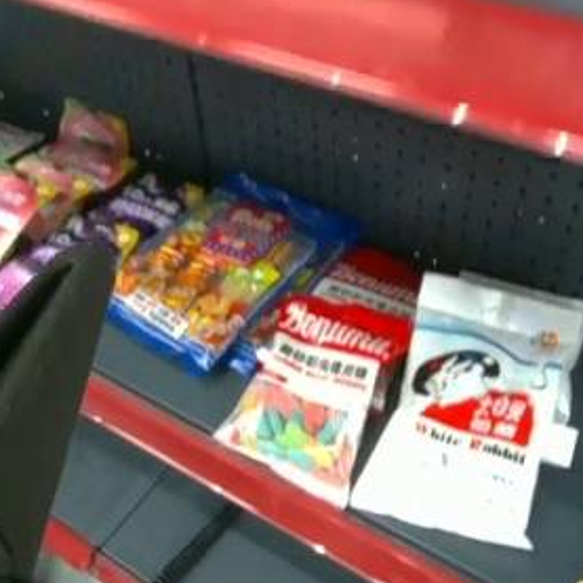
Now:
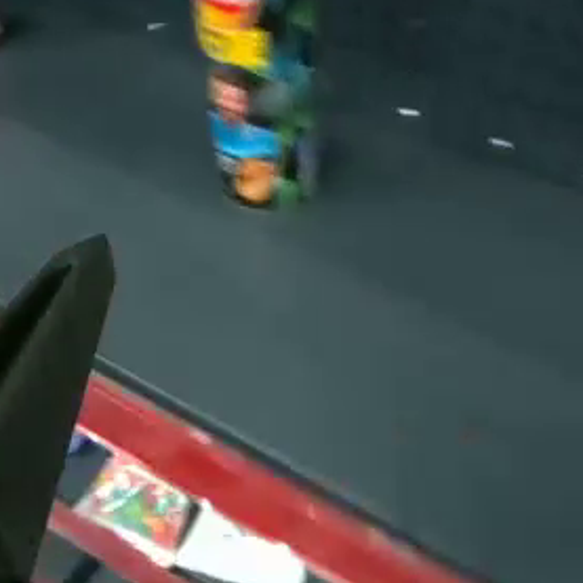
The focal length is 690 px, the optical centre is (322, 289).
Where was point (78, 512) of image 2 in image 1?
[220, 444]
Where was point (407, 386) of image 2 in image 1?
out of view
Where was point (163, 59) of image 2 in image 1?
out of view
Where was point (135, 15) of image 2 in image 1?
out of view
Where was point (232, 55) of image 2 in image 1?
out of view
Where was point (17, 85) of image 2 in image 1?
out of view
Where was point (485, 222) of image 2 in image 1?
out of view
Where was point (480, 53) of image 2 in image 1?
out of view
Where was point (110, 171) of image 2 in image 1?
out of view
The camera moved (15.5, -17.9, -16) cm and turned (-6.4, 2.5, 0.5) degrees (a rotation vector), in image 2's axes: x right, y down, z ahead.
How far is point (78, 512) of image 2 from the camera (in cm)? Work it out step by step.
Same point in image 1: (220, 444)
Lens distortion: small
With the camera's turn undone = (220, 444) rotated by (6.4, -2.5, -0.5) degrees = (192, 367)
Disparity in y = 367 - 512 = -145 px
Pixels from centre = 367 - 289 = 78 px
Depth = (focal length * move down - pixels from centre * move ahead) / disparity = (690 * (-17.9) - 78 * (-16)) / (-145) = (-12351 - (-1248)) / (-145) = -11103 / (-145) = 76.6 cm
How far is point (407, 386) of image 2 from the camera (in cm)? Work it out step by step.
Same point in image 1: out of view, so can't triangulate
Depth ~ 38.5 cm
